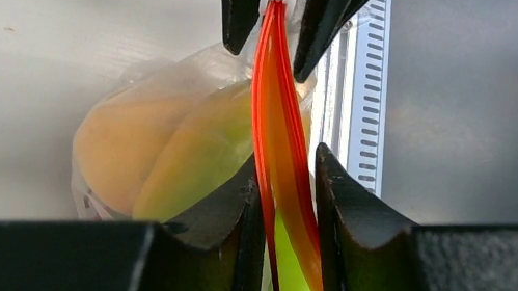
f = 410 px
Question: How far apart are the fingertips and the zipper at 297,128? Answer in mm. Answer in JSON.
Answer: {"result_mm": 23}

